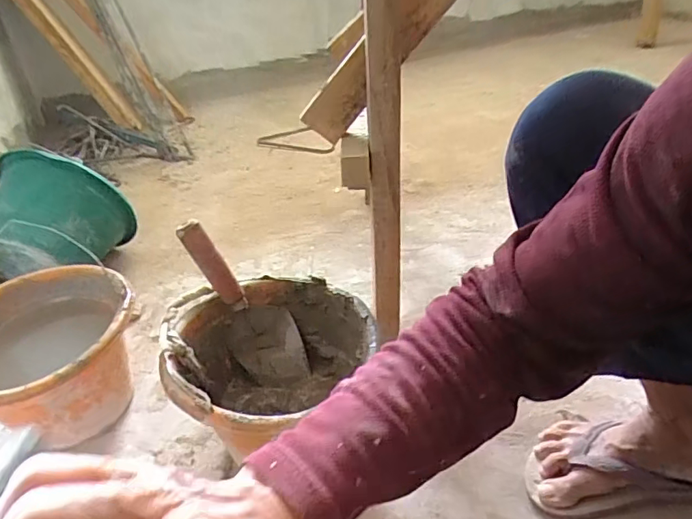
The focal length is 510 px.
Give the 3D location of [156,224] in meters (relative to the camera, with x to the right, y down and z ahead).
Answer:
(-0.441, -0.082, 1.169)

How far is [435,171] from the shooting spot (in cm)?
135.2

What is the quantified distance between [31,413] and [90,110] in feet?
3.457

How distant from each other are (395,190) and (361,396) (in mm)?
404

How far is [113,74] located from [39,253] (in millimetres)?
696

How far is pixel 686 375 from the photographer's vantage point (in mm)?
522

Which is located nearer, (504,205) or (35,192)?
(35,192)

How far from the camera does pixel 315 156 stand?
1437 mm

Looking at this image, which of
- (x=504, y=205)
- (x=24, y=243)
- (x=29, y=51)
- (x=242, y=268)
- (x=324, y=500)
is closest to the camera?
(x=324, y=500)

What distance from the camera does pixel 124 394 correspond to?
701 millimetres

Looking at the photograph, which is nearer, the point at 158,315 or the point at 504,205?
the point at 158,315

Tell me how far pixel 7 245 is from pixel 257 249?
444mm

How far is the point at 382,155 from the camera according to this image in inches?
24.94

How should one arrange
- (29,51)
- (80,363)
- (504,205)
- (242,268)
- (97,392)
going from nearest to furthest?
(80,363)
(97,392)
(242,268)
(504,205)
(29,51)

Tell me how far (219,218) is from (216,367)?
22.37 inches

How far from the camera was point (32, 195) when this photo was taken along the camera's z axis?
85.7 centimetres

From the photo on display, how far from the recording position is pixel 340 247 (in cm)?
105.8

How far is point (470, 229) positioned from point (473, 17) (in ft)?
5.110

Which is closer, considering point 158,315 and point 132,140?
point 158,315

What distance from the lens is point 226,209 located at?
1213 mm

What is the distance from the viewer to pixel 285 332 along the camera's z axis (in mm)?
697

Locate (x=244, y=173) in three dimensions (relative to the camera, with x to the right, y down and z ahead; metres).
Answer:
(-0.278, -0.237, 1.385)

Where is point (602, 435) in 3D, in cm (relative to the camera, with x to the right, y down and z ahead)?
(30.2, 20.7, 60.3)
